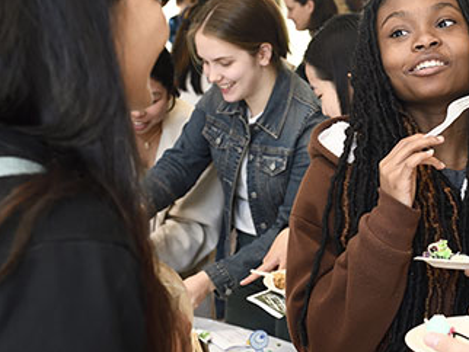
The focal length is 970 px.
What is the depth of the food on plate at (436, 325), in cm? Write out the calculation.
Edges: (424, 324), (450, 324)
Real span ≈ 3.4 cm
Span in pixels = 450 - 424 = 26 px
Depth = focal length · real span / span in pixels = 970 · 3.4 / 26 = 126.8 cm
